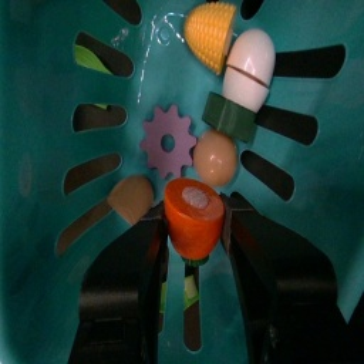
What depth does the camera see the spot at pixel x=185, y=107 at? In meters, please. 0.203 m
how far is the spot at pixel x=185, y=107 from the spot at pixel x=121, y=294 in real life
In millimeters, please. 155 mm
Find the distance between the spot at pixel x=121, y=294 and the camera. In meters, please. 0.071 m
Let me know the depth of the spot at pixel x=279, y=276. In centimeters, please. 7.2 cm
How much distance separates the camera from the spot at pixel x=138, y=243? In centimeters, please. 9.2 cm
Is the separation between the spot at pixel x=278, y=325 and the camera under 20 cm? yes
